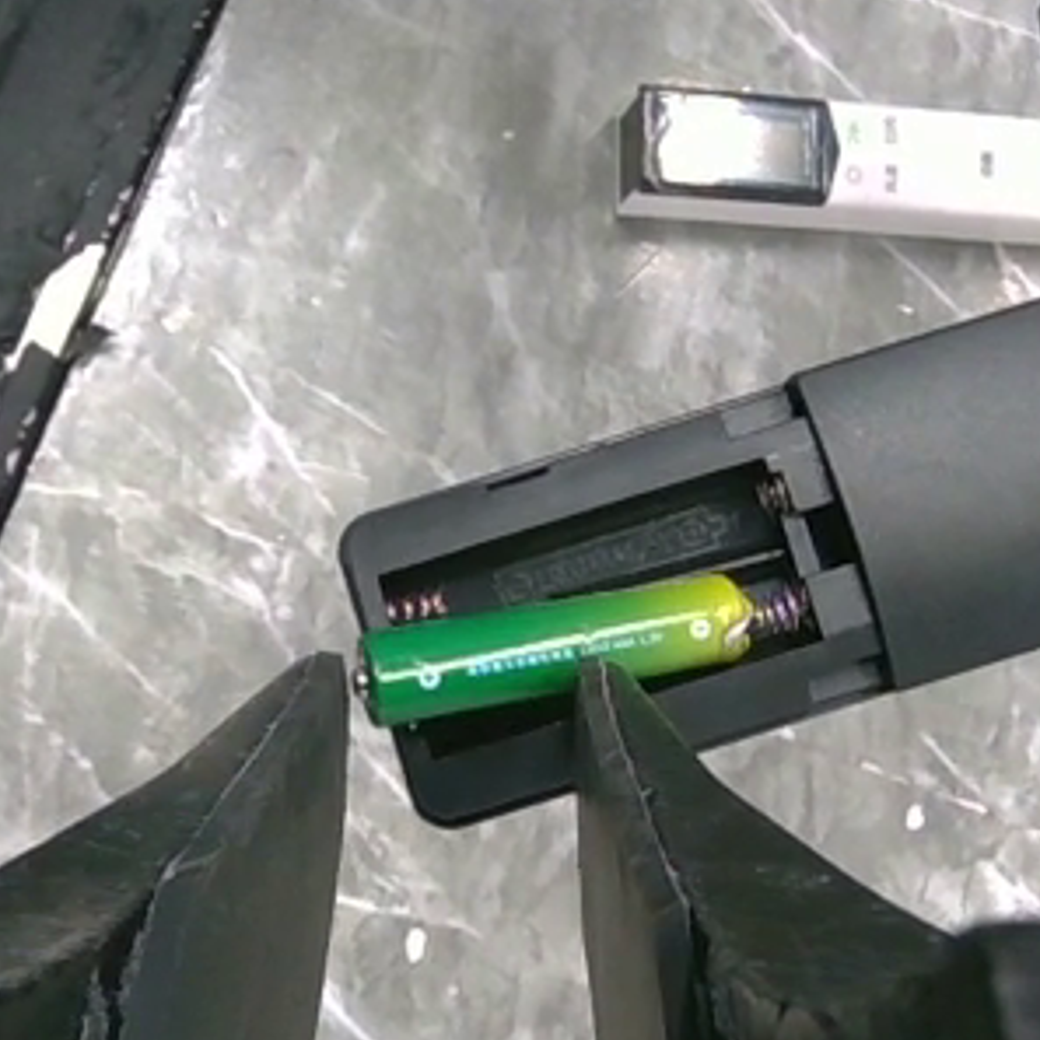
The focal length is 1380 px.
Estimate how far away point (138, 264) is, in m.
0.35
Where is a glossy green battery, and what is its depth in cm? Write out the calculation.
Pixel: (449, 667)
Opposite edges: (358, 683), (754, 611)
Size in pixels = √((754 − 358)² + (683 − 611)²) = 402 px
Actual size ≈ 4.4 cm
Distance from the camera = focal length × actual size / size in pixels = 1380 × 4.4 / 402 = 15.1 cm
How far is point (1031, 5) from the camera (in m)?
0.41
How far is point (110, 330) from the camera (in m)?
0.34
